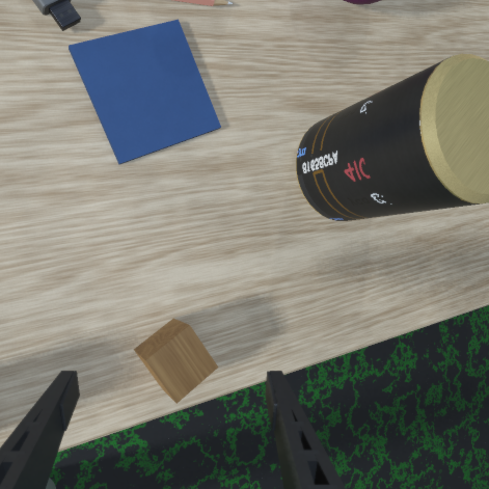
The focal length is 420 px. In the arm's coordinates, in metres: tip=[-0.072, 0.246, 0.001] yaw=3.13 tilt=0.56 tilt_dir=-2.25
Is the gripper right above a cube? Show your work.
Cube: pixel (177, 358)
Where the gripper would land: (121, 336)
Error right in the image ≈ 0.024 m
Error up in the image ≈ -0.008 m
Image right, in the arm's axes = (cos(yaw), sin(yaw)) = (cos(3.13), sin(3.13)) = (-1.000, 0.012)
Image up, in the arm's axes = (-sin(yaw), cos(yaw)) = (-0.012, -1.000)
Move = error right * image right + error up * image up = 0.024 * (-1.000, 0.012) + (-0.008) * (-0.012, -1.000) = (-0.024, 0.008) m
Target = tip + move = (-0.072, 0.246) + (-0.024, 0.008) = (-0.096, 0.254) m
Distance to move = sqrt((-0.024)^2 + 0.008^2) = 0.025 m
Lined up (within 0.02 m)? 0.025 >= 0.02, so no
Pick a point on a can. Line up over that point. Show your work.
Can: pixel (417, 144)
Where the gripper would land: (121, 336)
Error right in the image ≈ 0.117 m
Error up in the image ≈ 0.099 m
Image right, in the arm's axes = (cos(yaw), sin(yaw)) = (cos(3.13), sin(3.13)) = (-1.000, 0.012)
Image up, in the arm's axes = (-sin(yaw), cos(yaw)) = (-0.012, -1.000)
Move = error right * image right + error up * image up = 0.117 * (-1.000, 0.012) + 0.099 * (-0.012, -1.000) = (-0.118, -0.098) m
Target = tip + move = (-0.072, 0.246) + (-0.118, -0.098) = (-0.190, 0.148) m
Distance to move = sqrt((-0.118)^2 + (-0.098)^2) = 0.153 m
Already lined up (within 0.02 m)? 0.153 >= 0.02, so no
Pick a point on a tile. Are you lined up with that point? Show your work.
Tile: pixel (145, 89)
Where the gripper would land: (121, 336)
Error right in the image ≈ 0.010 m
Error up in the image ≈ 0.145 m
Image right, in the arm's axes = (cos(yaw), sin(yaw)) = (cos(3.13), sin(3.13)) = (-1.000, 0.012)
Image up, in the arm's axes = (-sin(yaw), cos(yaw)) = (-0.012, -1.000)
Move = error right * image right + error up * image up = 0.010 * (-1.000, 0.012) + 0.145 * (-0.012, -1.000) = (-0.012, -0.145) m
Target = tip + move = (-0.072, 0.246) + (-0.012, -0.145) = (-0.084, 0.101) m
Distance to move = sqrt((-0.012)^2 + (-0.145)^2) = 0.145 m
Lined up (within 0.02 m)? 0.145 >= 0.02, so no
